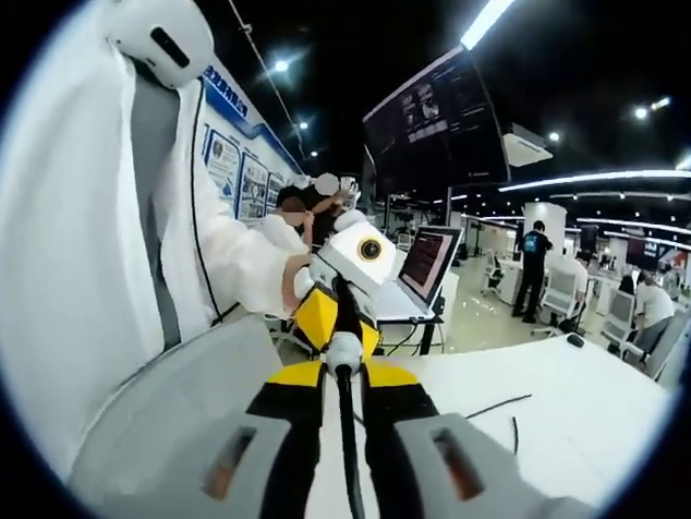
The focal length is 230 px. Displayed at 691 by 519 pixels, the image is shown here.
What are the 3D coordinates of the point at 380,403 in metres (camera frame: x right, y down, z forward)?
(0.012, 0.051, 0.069)

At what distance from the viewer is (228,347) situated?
10.21 inches

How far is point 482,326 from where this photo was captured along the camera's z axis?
251.6 cm

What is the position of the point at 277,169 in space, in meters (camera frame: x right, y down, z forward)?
(-1.086, -1.432, 3.343)

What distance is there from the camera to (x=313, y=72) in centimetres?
203.4

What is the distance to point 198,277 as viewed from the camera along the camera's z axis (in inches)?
10.59

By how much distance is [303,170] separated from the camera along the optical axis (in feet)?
15.255

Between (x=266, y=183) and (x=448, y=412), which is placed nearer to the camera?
(x=448, y=412)

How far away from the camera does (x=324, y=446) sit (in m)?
0.295

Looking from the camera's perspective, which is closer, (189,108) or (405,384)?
(405,384)

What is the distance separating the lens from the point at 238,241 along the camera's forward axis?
318mm

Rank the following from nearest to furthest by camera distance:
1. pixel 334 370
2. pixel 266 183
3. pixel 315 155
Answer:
pixel 334 370 → pixel 266 183 → pixel 315 155

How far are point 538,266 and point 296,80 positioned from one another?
425.3 cm

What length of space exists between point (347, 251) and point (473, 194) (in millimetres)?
5803

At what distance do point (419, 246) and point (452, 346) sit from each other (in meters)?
1.820

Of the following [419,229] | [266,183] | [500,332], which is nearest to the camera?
[419,229]

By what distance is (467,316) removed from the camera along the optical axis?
287.7 cm

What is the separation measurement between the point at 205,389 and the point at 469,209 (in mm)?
5935

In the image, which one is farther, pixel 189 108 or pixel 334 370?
pixel 189 108

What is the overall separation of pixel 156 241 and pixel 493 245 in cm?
591.7

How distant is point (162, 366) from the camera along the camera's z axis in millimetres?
157

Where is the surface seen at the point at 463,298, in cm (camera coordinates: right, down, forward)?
(215.4, 70.5, 374.5)

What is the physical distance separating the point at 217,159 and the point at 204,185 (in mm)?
2009
